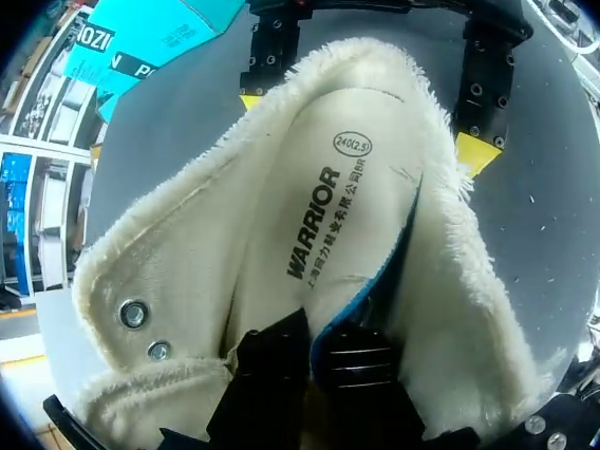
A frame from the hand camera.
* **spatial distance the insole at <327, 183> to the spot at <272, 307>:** 5.9 centimetres.
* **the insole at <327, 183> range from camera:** 8.5 centimetres.
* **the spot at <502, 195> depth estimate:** 8.2 centimetres.
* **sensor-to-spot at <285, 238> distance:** 9.2 centimetres.
